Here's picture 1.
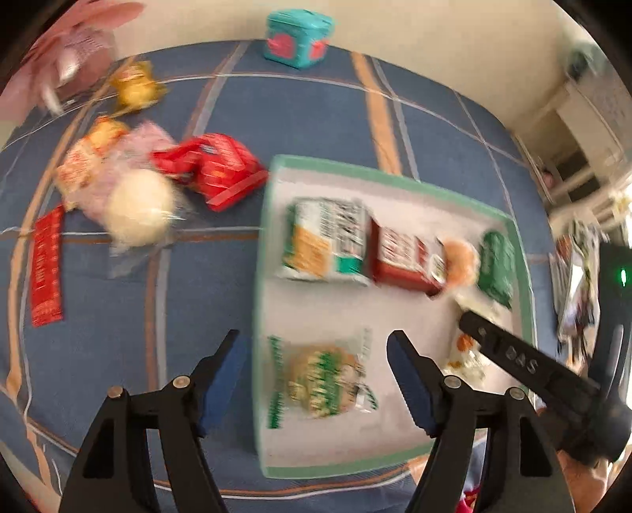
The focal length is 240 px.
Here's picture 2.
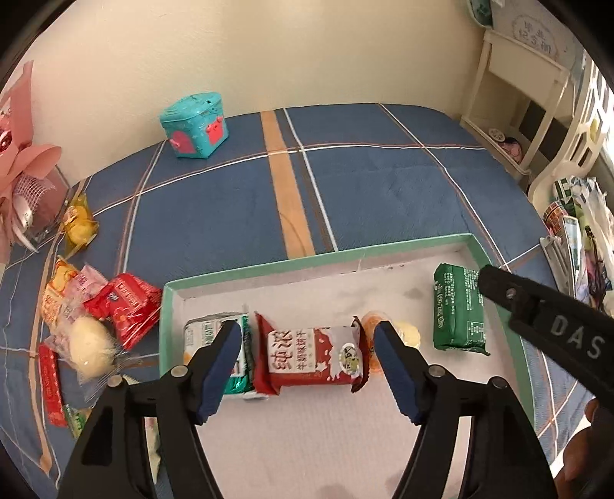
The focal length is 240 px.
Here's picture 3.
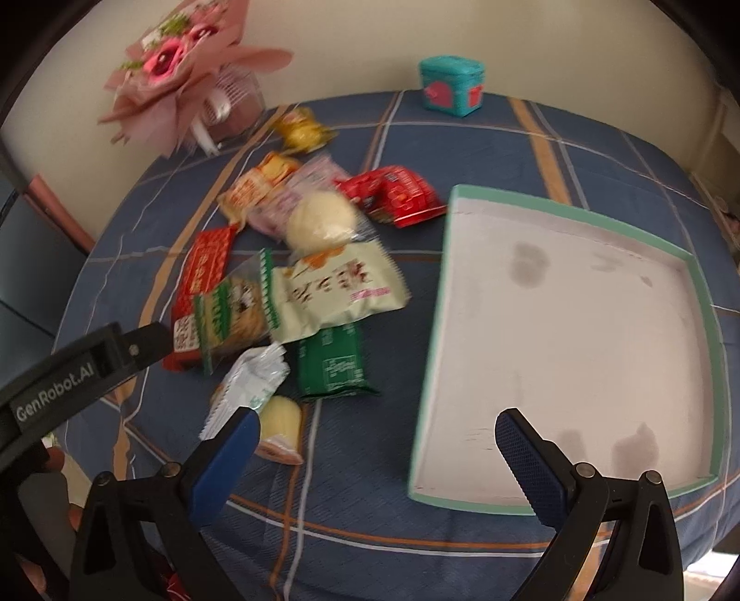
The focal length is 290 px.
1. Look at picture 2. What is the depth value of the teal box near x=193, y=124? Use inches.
9.8 inches
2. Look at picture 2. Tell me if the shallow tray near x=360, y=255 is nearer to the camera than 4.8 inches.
Nope
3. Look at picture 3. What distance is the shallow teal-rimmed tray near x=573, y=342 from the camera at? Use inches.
6.8 inches
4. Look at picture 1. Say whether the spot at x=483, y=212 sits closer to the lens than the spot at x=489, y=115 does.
Yep
